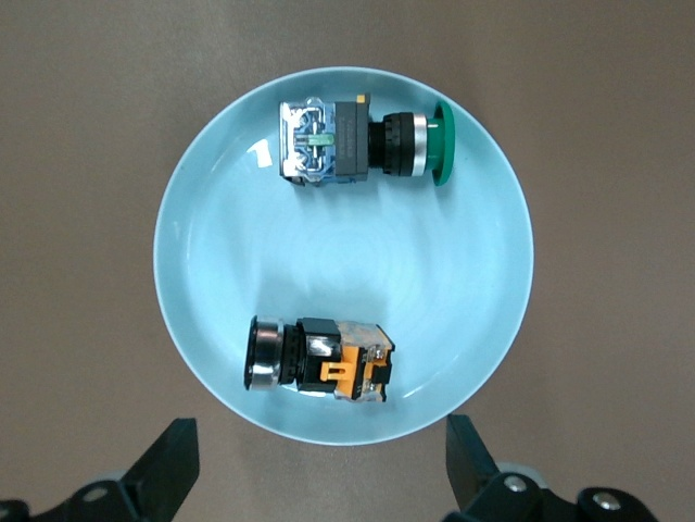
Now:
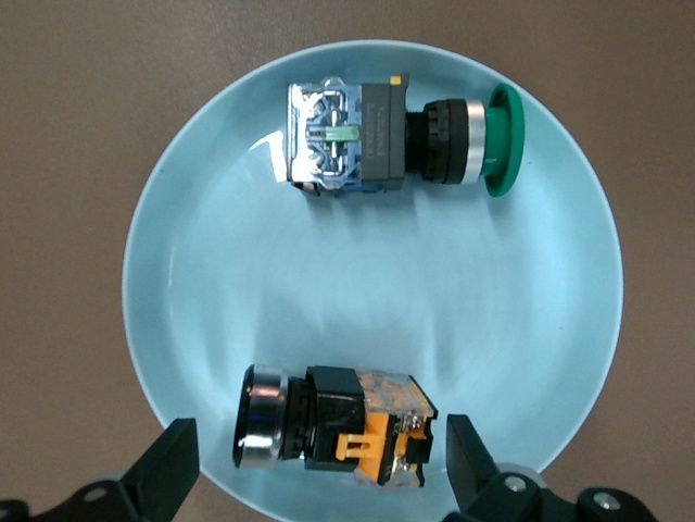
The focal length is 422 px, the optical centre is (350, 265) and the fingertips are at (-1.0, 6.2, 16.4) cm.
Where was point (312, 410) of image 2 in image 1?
[302, 346]
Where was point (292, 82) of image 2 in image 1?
[282, 100]
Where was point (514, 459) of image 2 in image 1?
[456, 385]
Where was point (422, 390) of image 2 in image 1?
[386, 334]
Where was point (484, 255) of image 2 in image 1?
[433, 230]
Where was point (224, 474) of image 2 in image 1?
[237, 401]
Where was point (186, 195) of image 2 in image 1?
[200, 186]
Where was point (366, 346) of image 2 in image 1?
[342, 303]
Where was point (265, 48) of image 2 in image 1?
[259, 68]
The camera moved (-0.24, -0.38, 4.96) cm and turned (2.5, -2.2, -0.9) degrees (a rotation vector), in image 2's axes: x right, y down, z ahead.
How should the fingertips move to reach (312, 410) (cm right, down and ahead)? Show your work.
Same point in image 1: (302, 346)
Lens distortion: small
Without the rotation = (302, 346) rotated by (-2.5, 2.2, 0.9) degrees = (317, 364)
Shift in y = 364 - 410 = -46 px
Pixels from centre = 364 - 265 = 99 px
Depth = (focal length * move down - pixels from centre * move ahead) / shift = (422 * (-0.38) - 99 * 4.96) / (-46) = (-160.36 - 491.04) / (-46) = -651.4 / (-46) = 14.2 cm
Right of the camera = (x - centre x) * depth / focal length = (312 - 350) * 14.2 / 422 = -1.3 cm
Down from the camera = (y - centre y) * depth / focal length = (410 - 265) * 14.2 / 422 = 4.9 cm
Offset = (right, down, depth) - fingertips = (-1.3, 4.9, 14.2) - (-1.0, 6.2, 16.4) = (-0.3, -1.3, -2.2) cm
Between the fingers? maybe
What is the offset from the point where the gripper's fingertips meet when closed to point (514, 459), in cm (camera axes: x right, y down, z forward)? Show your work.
Same point in image 1: (456, 385)
Lens distortion: small
Without the rotation = (456, 385) rotated by (-2.5, 2.2, 0.9) degrees = (473, 408)
Shift in y = 408 - 459 = -51 px
Pixels from centre = 408 - 265 = 143 px
Depth = (focal length * move down - pixels from centre * move ahead) / shift = (422 * (-0.38) - 143 * 4.96) / (-51) = (-160.36 - 709.28) / (-51) = -869.64 / (-51) = 17.1 cm
Right of the camera = (x - centre x) * depth / focal length = (514 - 350) * 17.1 / 422 = 6.6 cm
Down from the camera = (y - centre y) * depth / focal length = (459 - 265) * 17.1 / 422 = 7.9 cm
Offset = (right, down, depth) - fingertips = (6.6, 7.9, 17.1) - (-1.0, 6.2, 16.4) = (7.6, 1.7, 0.7) cm
Between the fingers? no
